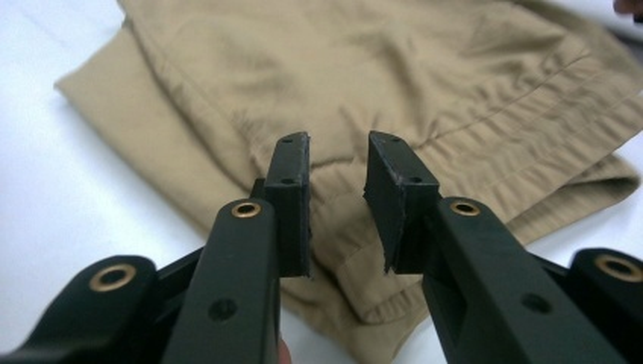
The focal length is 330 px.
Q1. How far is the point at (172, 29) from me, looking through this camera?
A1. about 202 millimeters

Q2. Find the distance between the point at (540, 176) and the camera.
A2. about 151 millimeters

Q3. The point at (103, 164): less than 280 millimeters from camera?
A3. yes

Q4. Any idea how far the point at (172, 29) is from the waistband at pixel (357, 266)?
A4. about 185 millimeters

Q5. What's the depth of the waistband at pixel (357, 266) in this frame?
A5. about 113 millimeters

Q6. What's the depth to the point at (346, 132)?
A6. about 163 millimeters

